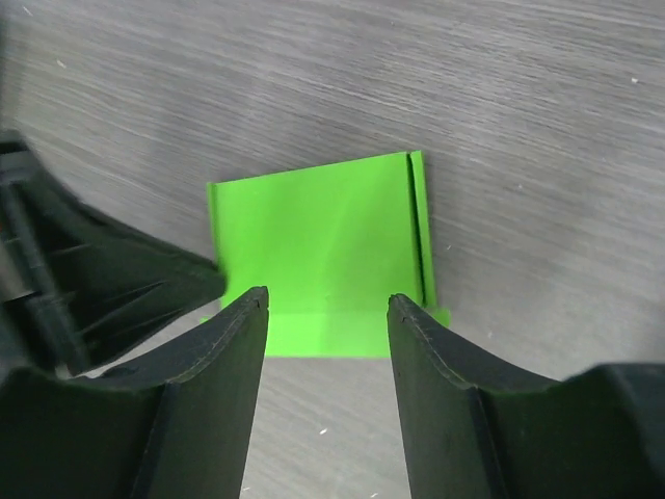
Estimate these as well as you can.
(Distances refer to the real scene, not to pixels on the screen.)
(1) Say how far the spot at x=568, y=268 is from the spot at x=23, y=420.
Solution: They're about 0.23 meters apart.
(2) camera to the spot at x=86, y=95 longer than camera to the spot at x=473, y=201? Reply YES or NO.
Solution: YES.
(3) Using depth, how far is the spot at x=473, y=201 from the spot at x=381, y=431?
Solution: Around 0.15 meters, point to point.
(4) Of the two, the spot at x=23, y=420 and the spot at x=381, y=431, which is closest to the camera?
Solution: That would be the spot at x=23, y=420.
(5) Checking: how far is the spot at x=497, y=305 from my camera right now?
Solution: The camera is 0.22 meters from the spot at x=497, y=305.
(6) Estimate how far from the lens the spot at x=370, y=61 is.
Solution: The camera is 0.23 meters from the spot at x=370, y=61.
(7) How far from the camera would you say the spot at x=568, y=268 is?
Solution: It's about 0.21 meters away.
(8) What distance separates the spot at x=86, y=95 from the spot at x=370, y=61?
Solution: About 0.22 meters apart.
